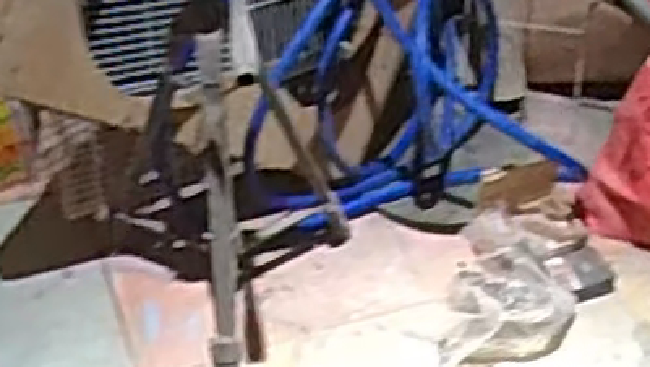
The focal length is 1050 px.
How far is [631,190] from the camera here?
55.95 inches

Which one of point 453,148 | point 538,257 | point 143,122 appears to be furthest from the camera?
point 453,148

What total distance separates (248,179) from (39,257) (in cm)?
32.4

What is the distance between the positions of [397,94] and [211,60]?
1.576 feet

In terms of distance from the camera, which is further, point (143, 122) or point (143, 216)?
point (143, 216)

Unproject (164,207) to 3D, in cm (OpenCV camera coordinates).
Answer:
(-21.0, 3.1, 140.0)

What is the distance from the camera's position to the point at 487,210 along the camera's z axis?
138.5cm

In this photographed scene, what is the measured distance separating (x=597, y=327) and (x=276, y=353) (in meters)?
0.42

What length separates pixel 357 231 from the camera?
58.92 inches

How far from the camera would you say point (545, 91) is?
1622 millimetres

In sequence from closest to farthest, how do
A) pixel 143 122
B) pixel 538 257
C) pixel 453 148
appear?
pixel 143 122 < pixel 538 257 < pixel 453 148

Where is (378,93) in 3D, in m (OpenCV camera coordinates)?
(0.076, -0.127, 1.497)

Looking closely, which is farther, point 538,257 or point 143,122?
point 538,257

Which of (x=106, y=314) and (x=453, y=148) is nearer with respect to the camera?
(x=106, y=314)

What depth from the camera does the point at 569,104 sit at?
1620 millimetres

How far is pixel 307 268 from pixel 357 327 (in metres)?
0.11

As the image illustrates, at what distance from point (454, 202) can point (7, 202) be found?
2.042 ft

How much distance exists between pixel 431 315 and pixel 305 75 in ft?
1.18

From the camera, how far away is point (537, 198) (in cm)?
148.9

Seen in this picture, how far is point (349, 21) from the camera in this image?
1430 mm

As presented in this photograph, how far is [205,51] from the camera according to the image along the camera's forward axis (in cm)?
109.6

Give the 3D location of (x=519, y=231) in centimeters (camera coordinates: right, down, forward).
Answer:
(25.7, 6.3, 137.5)

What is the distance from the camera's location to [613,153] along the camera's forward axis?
4.804ft
